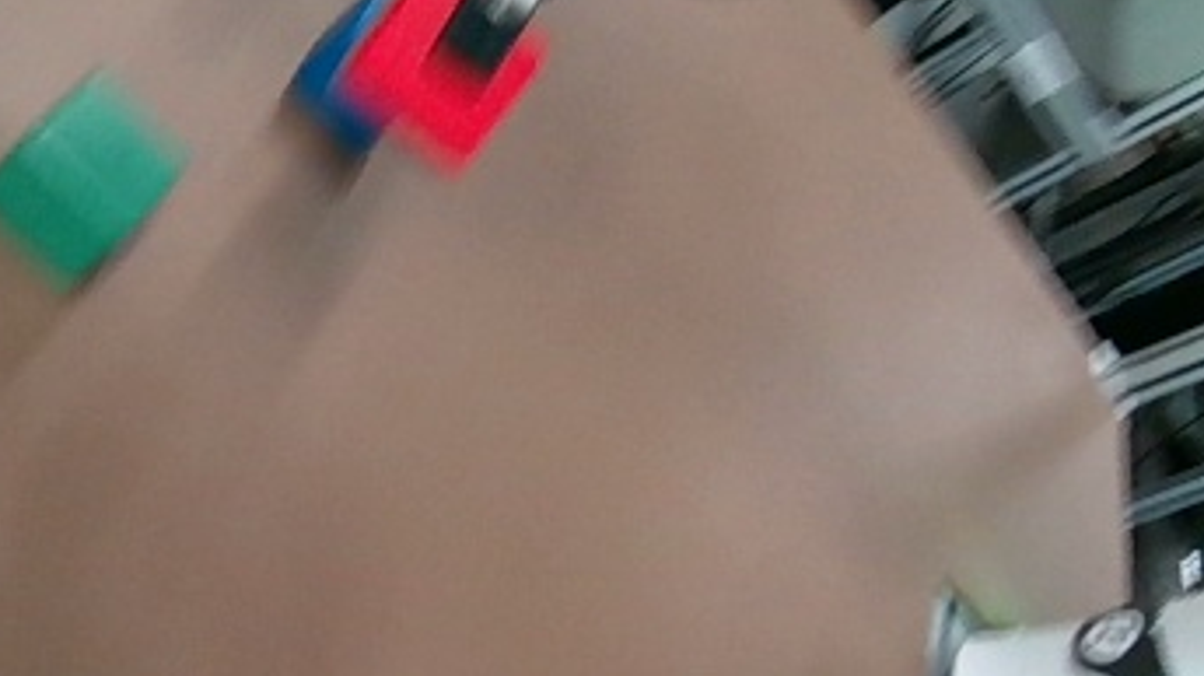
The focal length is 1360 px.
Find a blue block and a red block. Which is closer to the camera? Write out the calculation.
Blue block: pixel (320, 85), depth ≈ 68.8 cm
Red block: pixel (435, 96), depth ≈ 50.1 cm
Depths: 50.1 < 68.8
Closer to the camera: red block
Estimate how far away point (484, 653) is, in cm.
64.0
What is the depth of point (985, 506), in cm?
114.3
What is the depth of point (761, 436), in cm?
91.2
